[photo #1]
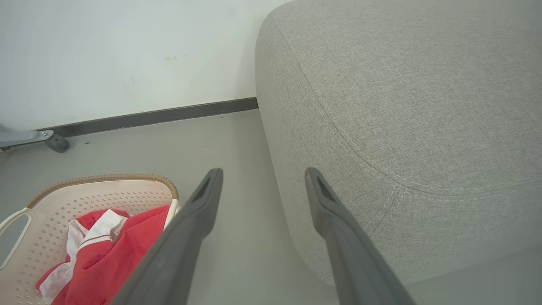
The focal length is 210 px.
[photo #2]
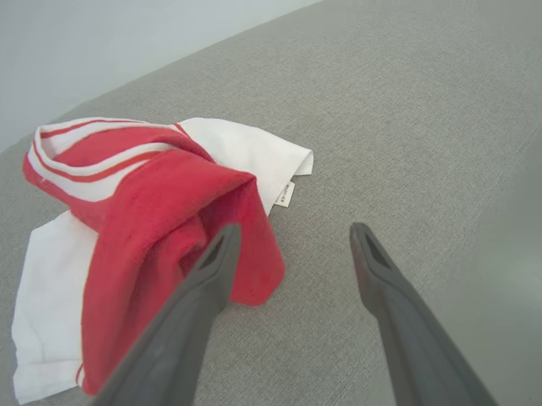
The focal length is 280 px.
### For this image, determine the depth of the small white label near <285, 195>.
22.2 centimetres.

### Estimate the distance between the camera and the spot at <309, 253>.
18.6 centimetres.

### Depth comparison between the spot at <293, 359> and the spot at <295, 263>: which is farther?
The spot at <295, 263>.

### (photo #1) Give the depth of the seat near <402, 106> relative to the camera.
19.0 centimetres.

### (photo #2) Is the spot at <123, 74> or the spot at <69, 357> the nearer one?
The spot at <69, 357>.

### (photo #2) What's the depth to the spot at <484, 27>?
36.8 centimetres.

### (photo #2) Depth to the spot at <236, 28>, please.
51.6 centimetres.

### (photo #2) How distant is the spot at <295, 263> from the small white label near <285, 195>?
6.1 centimetres.

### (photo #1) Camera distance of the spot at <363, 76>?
22.0 centimetres.

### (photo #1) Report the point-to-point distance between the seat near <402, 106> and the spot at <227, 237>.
40.3 centimetres.

